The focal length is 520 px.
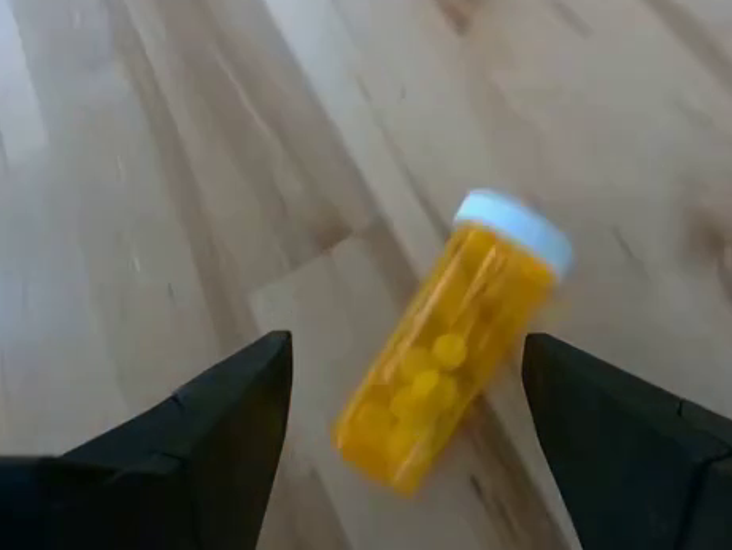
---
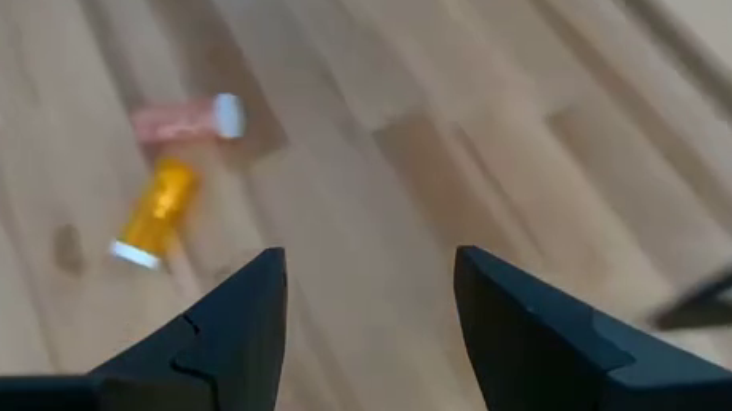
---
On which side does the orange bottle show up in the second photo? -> Left
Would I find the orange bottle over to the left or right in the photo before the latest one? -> Right
